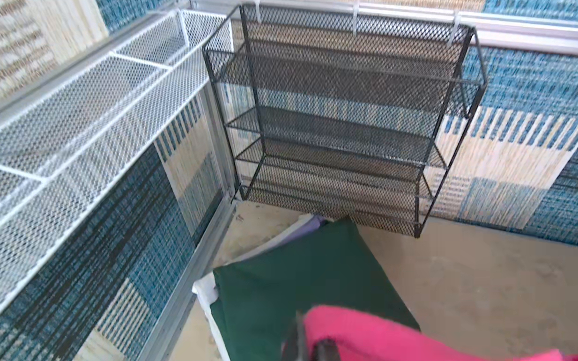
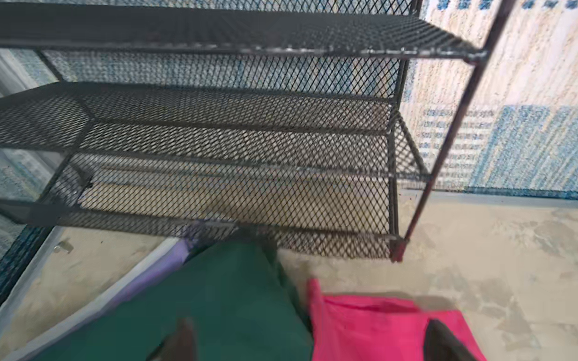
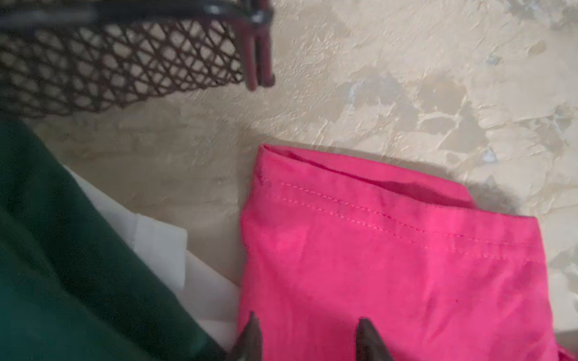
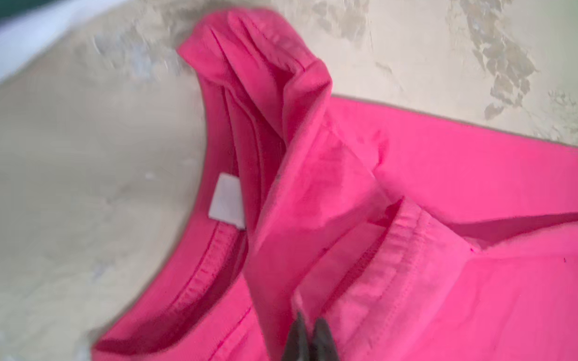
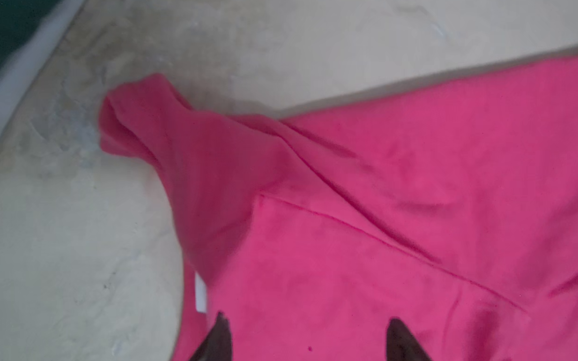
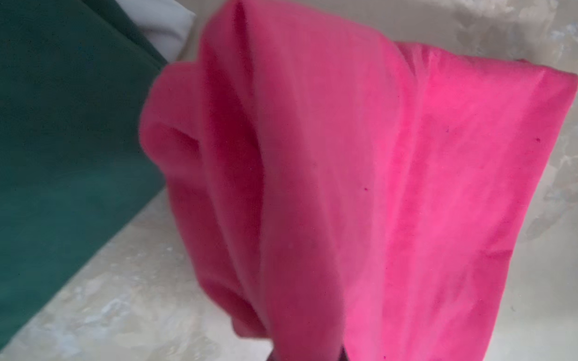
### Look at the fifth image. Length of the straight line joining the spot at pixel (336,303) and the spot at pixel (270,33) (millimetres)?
That's roughly 148 mm.

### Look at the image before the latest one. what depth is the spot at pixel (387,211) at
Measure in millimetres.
That's 179 mm.

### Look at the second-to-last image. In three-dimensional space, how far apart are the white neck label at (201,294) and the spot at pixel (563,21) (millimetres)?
approx 250 mm

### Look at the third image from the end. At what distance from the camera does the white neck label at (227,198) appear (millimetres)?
198 mm.

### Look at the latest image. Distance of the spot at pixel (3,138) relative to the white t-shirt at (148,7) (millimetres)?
My estimate is 81 mm.

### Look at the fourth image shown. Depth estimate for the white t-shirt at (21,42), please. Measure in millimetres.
Approximately 160 mm.

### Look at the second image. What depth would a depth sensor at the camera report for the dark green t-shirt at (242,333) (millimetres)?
It's 229 mm away.

